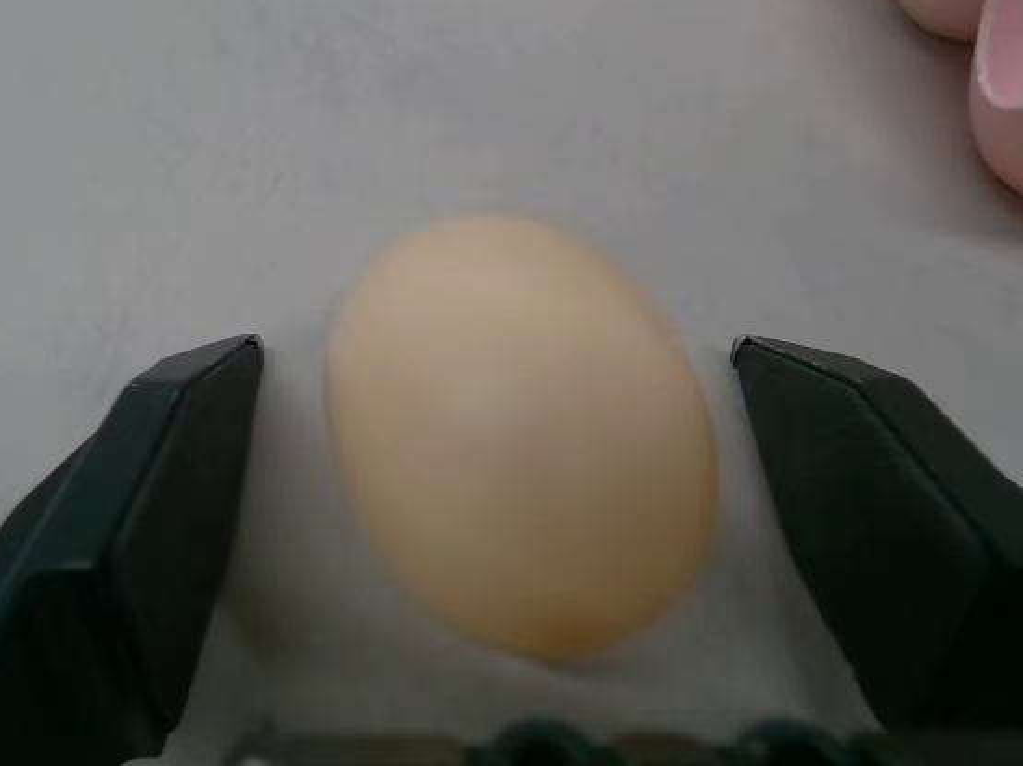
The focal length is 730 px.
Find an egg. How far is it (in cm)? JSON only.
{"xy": [522, 433], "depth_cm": 7.5}
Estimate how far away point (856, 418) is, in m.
0.072
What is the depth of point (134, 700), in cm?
6.4
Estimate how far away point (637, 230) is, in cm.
12.3
